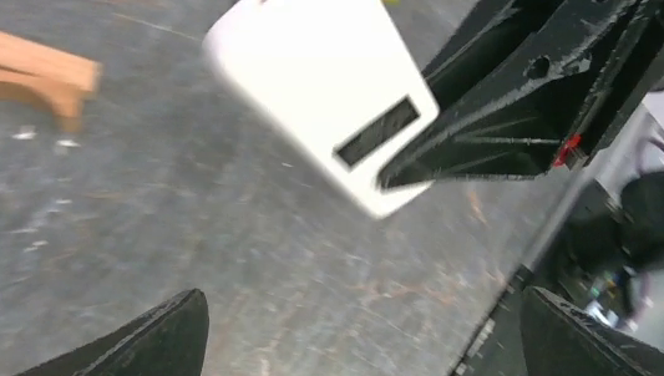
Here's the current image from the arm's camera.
In camera coordinates, the spot at [5, 350] has a depth of 321mm.
The real-world distance between the spot at [516, 0] and the spot at [562, 76] is approximately 35mm.
Of the two, the spot at [648, 247] and the spot at [516, 0], the one nearest the camera is the spot at [516, 0].
The spot at [131, 96] sits 415mm from the camera.
